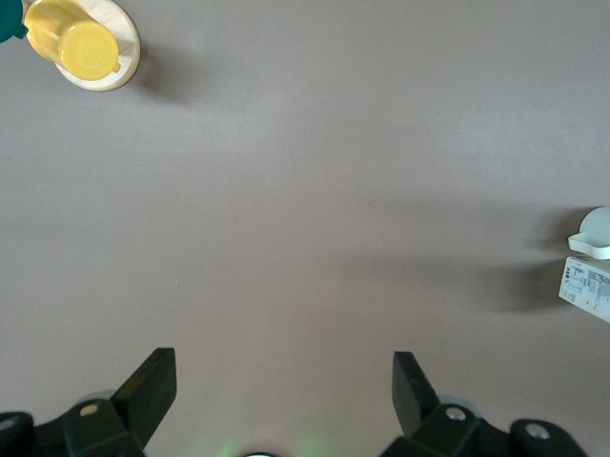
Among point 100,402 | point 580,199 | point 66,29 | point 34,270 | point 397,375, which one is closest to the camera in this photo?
point 100,402

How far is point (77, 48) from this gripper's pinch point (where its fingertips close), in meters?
0.437

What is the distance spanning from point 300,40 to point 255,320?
1.498 ft

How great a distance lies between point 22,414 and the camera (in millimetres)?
100

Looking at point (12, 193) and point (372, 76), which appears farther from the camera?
point (12, 193)

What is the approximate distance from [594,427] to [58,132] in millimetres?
1062

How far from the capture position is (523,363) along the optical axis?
652 mm

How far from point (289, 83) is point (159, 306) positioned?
43.1 cm

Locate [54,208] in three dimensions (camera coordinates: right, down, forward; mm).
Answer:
(-419, -41, 606)

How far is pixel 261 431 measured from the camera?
69.2cm

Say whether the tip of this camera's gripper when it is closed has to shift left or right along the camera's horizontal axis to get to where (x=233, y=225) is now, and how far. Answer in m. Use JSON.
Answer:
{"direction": "left", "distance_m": 0.113}

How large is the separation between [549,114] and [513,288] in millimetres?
283

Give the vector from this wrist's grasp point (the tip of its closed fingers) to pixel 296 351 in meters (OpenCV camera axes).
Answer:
(-0.009, 0.149, 0.490)

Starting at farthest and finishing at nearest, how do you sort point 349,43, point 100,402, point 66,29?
point 349,43
point 66,29
point 100,402

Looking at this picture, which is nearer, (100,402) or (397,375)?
(100,402)

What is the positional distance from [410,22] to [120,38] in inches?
16.80

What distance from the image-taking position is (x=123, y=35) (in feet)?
1.766

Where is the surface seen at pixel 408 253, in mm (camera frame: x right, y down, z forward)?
(167, 35, 613)

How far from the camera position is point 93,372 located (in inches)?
26.37

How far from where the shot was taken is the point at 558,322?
2.081ft

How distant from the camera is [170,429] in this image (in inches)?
27.30

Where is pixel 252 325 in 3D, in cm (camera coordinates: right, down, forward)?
(-9.8, 16.2, 64.5)

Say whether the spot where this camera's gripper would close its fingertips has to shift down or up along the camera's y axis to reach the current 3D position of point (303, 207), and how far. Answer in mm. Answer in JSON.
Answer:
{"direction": "up", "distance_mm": 104}

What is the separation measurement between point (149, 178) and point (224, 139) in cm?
13.9

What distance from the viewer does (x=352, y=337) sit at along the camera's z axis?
647 mm

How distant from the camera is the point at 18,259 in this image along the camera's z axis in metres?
0.625
